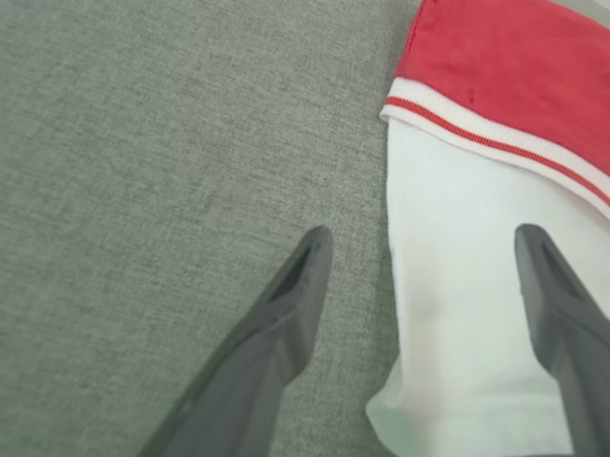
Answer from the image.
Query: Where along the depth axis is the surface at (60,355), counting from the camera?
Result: 124 mm
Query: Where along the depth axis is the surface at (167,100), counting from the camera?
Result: 159 mm
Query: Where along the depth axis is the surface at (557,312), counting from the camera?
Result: 73 mm
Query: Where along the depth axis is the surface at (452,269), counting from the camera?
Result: 147 mm
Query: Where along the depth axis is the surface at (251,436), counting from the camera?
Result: 74 mm
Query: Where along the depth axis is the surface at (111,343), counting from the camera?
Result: 127 mm
